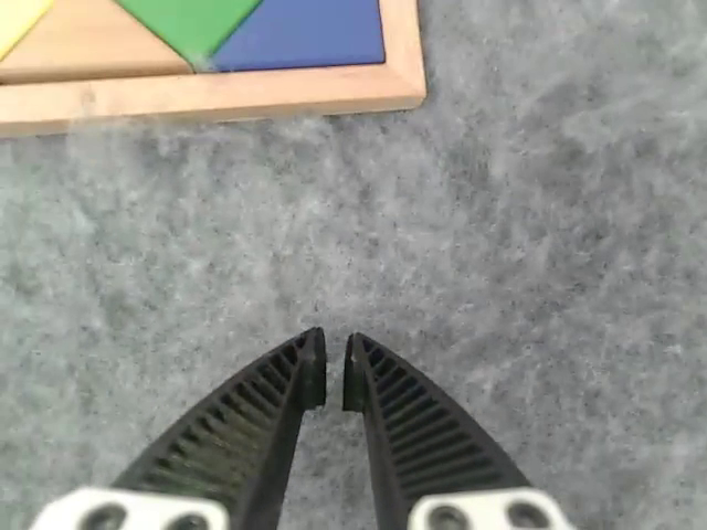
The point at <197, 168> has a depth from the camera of 138 mm.
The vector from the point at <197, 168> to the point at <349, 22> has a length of 58 mm.
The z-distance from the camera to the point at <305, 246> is 139 mm.
